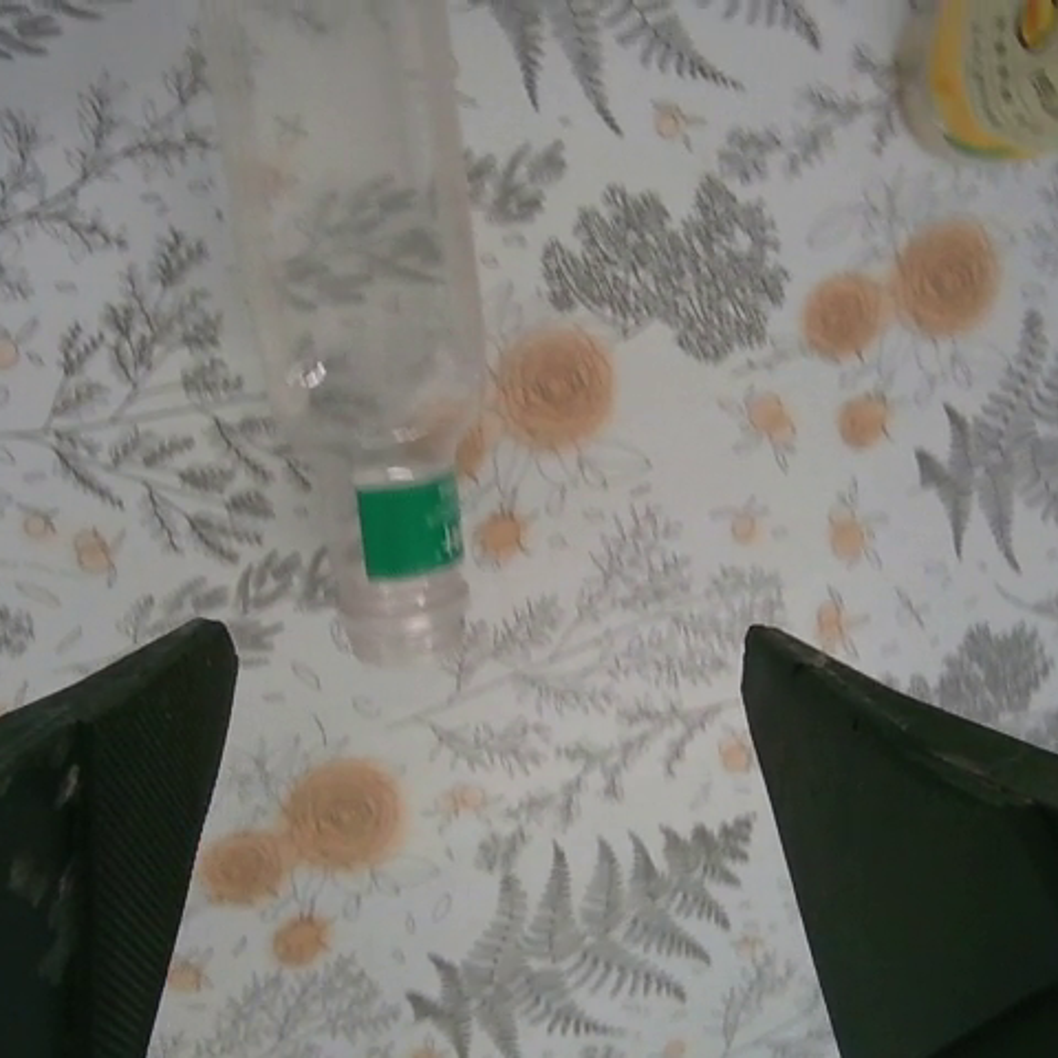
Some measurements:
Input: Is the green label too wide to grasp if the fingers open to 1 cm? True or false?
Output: true
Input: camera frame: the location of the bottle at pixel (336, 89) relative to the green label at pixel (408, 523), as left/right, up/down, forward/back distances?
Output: 2.3 cm to the left; 13.2 cm up; 1.7 cm forward
